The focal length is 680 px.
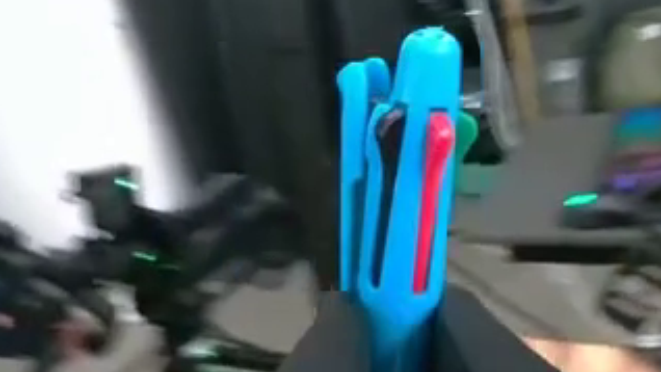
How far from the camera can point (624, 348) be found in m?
0.754

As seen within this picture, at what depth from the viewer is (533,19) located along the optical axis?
3264 mm

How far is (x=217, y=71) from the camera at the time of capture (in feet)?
9.770

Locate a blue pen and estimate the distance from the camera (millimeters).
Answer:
(395, 221), 91 millimeters

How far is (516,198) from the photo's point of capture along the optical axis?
107.1 centimetres

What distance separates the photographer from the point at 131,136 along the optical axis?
3002 mm

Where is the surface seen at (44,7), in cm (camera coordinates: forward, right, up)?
(284.5, -121.4, 75.9)

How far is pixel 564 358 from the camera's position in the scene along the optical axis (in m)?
0.757

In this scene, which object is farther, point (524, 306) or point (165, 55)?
point (165, 55)

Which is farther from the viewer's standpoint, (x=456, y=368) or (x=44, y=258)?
(x=44, y=258)

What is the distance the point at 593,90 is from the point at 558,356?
2215 mm

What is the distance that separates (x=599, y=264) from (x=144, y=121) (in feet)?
7.979

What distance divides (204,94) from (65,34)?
639mm

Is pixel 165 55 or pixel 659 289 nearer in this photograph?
pixel 659 289

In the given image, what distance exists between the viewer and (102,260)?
2.439 feet

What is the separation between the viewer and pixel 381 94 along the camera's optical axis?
96 millimetres

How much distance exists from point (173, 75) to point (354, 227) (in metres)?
2.980

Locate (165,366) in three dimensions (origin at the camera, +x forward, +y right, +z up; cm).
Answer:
(83.1, -20.6, -22.6)
